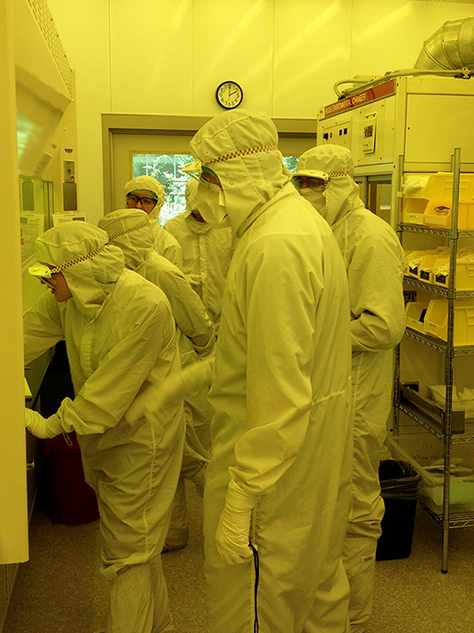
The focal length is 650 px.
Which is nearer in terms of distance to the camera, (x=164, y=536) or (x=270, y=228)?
(x=270, y=228)

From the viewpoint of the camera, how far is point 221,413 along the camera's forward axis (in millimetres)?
1715

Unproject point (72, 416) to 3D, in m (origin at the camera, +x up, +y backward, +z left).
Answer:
(-0.31, -2.00, 0.50)

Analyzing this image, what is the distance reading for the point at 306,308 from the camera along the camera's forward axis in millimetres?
1517

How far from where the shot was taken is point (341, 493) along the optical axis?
1785 millimetres

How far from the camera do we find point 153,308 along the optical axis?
6.71 ft

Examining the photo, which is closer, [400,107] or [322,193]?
[322,193]

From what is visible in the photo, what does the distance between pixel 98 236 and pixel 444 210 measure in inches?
64.0

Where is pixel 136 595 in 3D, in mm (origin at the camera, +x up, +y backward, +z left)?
(-882, -2088, 319)

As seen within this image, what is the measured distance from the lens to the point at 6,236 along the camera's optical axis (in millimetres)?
1207

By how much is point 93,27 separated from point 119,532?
394 cm

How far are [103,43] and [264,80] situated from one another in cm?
125

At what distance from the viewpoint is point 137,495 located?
2071 mm

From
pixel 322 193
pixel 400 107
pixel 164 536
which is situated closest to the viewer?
pixel 164 536

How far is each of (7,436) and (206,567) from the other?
0.71 metres

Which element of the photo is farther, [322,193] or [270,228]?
[322,193]

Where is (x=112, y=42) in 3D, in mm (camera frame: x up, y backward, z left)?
(2043, -4799, 930)

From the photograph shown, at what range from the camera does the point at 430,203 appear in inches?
117

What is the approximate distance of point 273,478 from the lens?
150 cm

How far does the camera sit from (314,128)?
16.8 ft

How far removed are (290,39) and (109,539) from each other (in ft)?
13.7

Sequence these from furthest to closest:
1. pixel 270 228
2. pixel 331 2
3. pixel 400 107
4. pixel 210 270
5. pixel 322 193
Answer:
pixel 331 2 → pixel 210 270 → pixel 400 107 → pixel 322 193 → pixel 270 228

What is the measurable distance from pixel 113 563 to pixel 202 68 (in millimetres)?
3916
